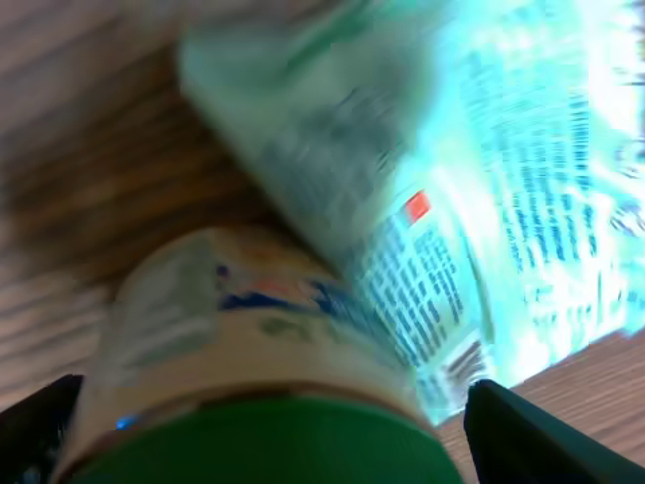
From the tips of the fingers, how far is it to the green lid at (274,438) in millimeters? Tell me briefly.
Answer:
roughly 43 millimetres
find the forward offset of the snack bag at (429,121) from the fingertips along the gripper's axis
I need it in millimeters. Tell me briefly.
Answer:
29 millimetres in the pointing direction.
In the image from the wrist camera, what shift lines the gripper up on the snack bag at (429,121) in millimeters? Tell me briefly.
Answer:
Shift it 33 millimetres to the right and 55 millimetres up.
